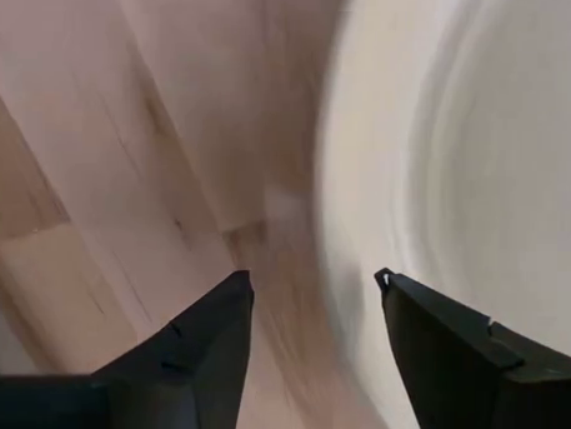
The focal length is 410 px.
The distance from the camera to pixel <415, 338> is 8.5 centimetres.
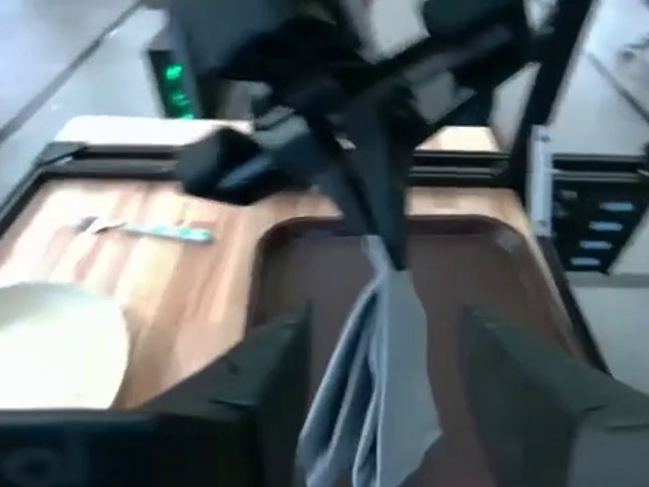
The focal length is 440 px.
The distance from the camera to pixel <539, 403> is 6.9 centimetres.
